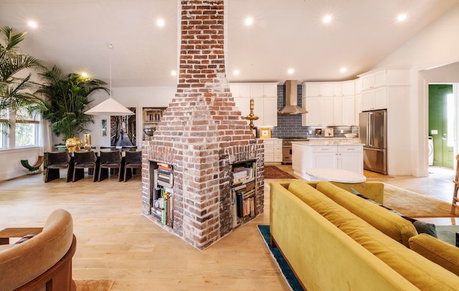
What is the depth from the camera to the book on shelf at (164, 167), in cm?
264.1
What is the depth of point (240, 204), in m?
2.652
